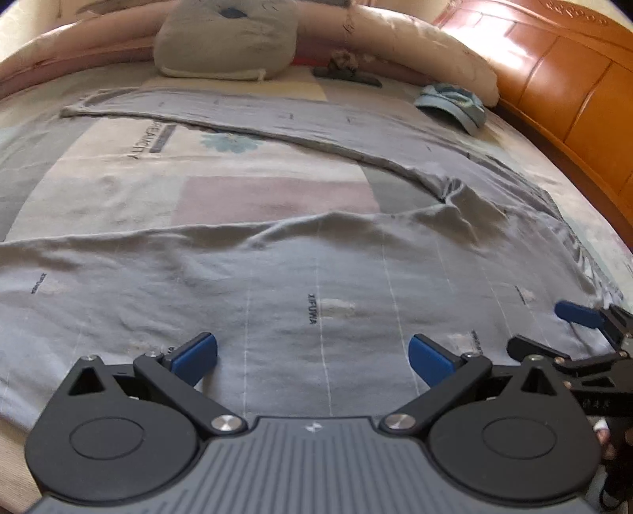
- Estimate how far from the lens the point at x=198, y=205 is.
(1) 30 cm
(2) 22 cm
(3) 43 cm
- (2) 22 cm
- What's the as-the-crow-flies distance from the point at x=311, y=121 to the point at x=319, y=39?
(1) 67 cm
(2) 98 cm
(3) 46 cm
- (3) 46 cm
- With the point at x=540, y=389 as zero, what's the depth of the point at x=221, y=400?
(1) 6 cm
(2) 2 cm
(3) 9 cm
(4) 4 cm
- (1) 6 cm
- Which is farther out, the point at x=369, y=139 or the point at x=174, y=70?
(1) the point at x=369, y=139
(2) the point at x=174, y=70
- (2) the point at x=174, y=70
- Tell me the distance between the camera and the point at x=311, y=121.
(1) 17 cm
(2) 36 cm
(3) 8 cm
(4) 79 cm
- (2) 36 cm
